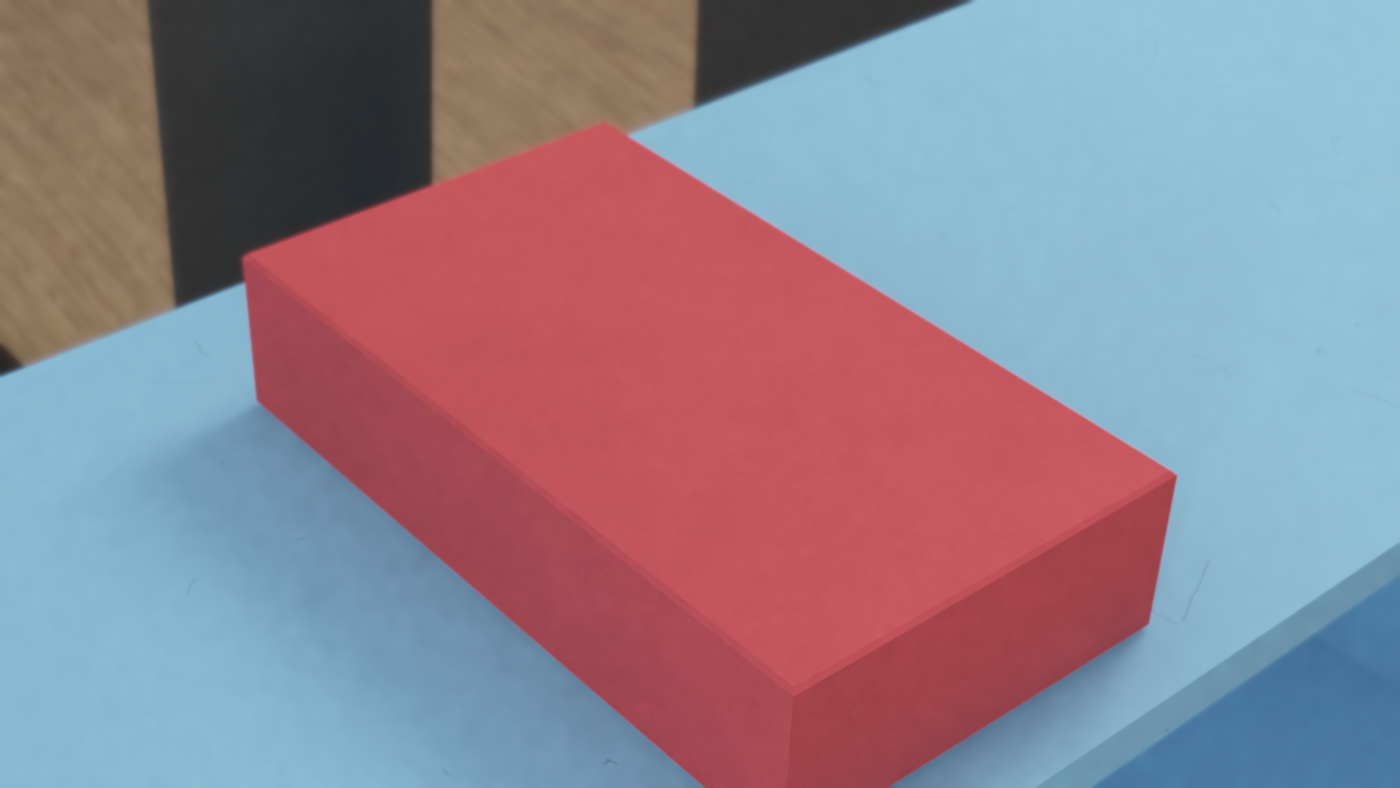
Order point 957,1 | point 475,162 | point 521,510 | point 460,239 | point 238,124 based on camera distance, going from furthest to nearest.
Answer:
point 475,162 → point 957,1 → point 238,124 → point 460,239 → point 521,510

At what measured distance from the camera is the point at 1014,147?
0.509 meters

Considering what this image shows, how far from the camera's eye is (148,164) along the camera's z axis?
271.0 cm

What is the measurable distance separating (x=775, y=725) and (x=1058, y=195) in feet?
0.669

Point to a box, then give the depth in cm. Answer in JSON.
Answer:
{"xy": [708, 462], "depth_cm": 35.7}

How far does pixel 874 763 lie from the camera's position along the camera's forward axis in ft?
1.110

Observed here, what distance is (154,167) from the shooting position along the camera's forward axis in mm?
2705

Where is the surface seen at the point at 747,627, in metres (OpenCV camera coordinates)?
(0.007, 0.033, 0.325)

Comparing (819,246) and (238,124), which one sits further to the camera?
(238,124)

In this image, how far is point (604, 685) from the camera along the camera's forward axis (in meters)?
0.356

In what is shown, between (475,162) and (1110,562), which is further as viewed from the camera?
(475,162)

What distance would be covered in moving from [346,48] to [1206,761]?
31.7cm

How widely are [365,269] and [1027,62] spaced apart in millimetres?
206

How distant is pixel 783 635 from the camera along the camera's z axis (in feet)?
1.063

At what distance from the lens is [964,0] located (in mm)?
974

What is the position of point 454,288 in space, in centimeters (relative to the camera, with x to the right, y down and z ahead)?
(-4.2, -1.8, 39.5)

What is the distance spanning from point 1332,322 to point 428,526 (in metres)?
0.188

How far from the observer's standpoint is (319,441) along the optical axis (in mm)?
405
